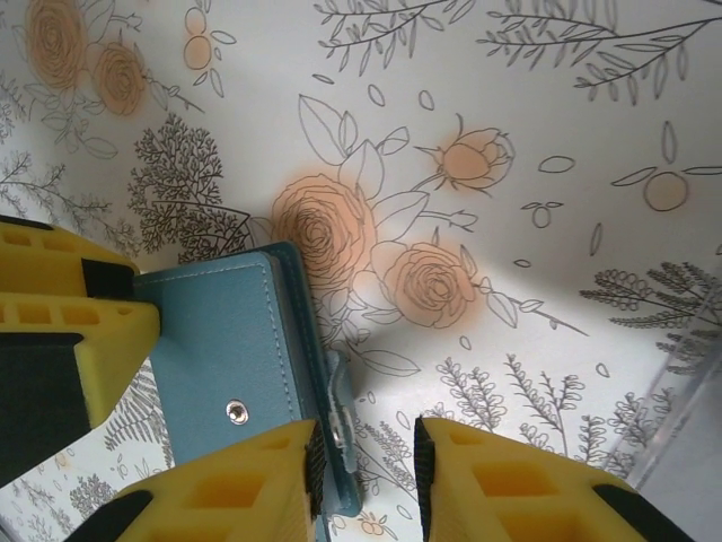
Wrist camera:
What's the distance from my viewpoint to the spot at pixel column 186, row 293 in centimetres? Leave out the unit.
15.3

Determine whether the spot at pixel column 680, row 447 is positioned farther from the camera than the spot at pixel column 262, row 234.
no

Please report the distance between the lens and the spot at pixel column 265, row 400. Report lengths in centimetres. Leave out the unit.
14.6

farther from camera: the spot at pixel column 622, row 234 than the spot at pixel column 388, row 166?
no

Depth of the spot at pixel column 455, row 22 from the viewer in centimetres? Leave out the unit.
11.7

